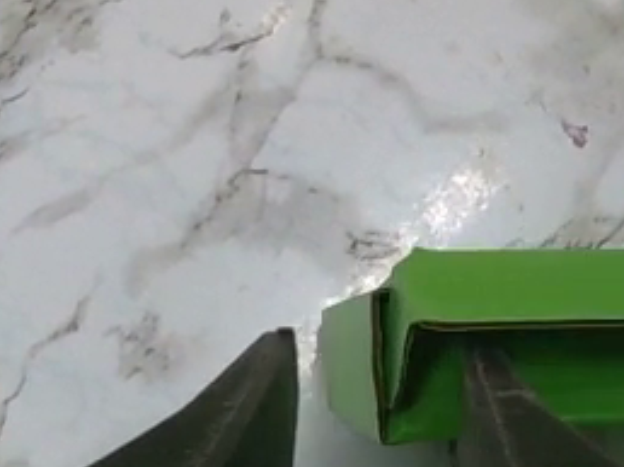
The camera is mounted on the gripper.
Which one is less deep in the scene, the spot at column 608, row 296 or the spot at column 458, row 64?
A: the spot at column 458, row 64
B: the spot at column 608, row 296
B
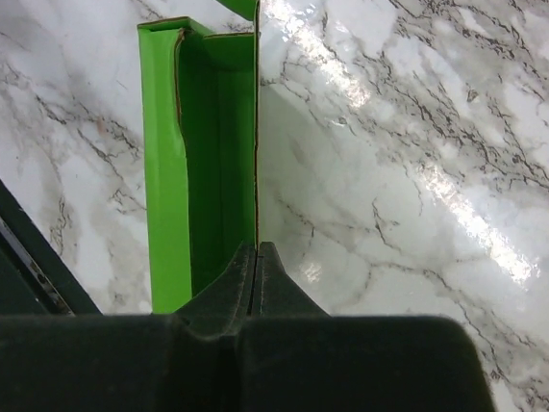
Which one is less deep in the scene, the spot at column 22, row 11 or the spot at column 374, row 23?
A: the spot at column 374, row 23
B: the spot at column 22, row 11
A
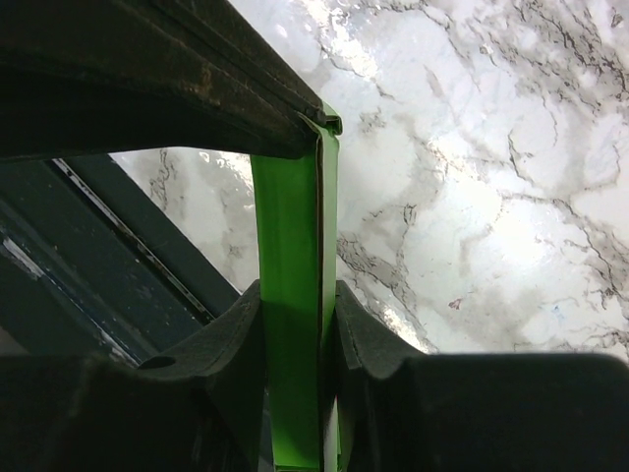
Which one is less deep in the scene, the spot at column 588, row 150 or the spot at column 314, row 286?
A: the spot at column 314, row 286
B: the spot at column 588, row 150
A
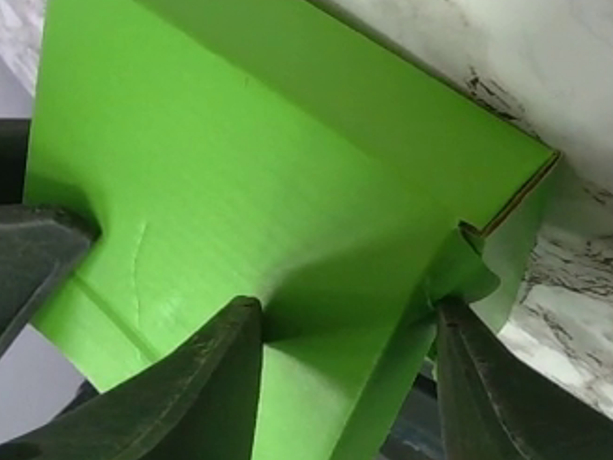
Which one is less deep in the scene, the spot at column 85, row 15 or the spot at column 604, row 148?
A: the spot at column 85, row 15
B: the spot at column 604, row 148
B
